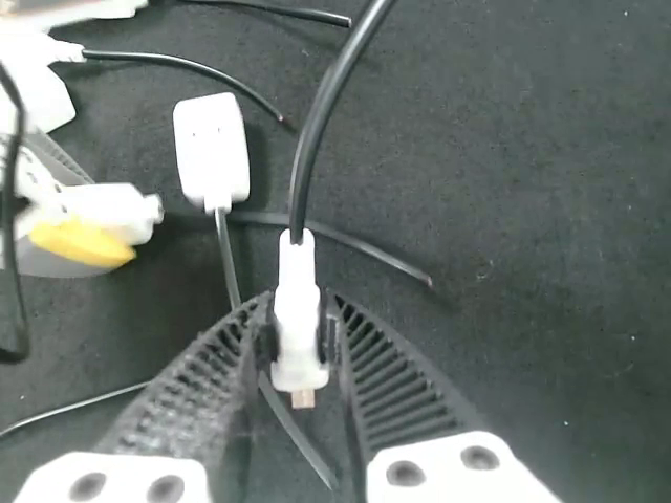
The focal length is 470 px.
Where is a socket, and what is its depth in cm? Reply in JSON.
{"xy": [212, 147], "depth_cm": 21.6}
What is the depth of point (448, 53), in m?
0.232
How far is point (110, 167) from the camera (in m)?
0.243
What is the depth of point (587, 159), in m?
0.205
